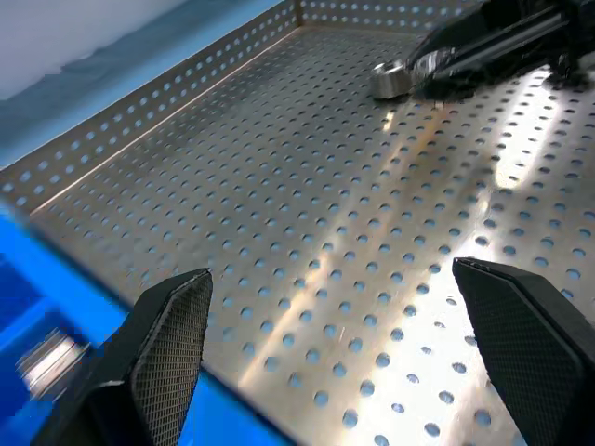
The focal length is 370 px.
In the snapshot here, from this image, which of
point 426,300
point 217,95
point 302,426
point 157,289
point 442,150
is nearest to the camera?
point 157,289

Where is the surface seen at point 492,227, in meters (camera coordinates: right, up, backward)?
(0.110, -0.002, -0.209)

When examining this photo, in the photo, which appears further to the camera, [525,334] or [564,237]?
[564,237]

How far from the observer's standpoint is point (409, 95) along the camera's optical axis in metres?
0.315

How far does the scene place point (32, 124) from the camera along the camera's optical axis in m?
0.394

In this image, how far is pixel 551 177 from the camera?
0.747 ft

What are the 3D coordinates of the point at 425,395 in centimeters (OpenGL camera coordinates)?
(5.4, -7.4, -15.8)

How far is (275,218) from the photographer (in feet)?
0.789

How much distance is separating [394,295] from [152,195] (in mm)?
195

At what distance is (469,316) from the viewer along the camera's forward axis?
98 mm

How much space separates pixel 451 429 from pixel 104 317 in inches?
5.78

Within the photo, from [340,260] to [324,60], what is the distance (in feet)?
0.856

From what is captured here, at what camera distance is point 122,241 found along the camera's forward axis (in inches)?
9.95

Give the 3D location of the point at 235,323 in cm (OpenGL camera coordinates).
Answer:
(-3.4, -5.3, -19.3)

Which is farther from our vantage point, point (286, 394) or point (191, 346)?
point (286, 394)

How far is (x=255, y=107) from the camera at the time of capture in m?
0.345

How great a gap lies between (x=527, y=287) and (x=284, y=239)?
16.3 centimetres

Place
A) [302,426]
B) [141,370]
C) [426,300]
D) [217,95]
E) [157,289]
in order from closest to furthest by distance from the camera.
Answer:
[141,370] → [157,289] → [302,426] → [426,300] → [217,95]

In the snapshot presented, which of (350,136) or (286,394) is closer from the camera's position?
(286,394)

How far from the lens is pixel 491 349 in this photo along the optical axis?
0.086 metres

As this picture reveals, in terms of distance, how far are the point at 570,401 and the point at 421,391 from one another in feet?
0.352

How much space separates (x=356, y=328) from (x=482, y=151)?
0.157 meters

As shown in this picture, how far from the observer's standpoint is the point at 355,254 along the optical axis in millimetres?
212
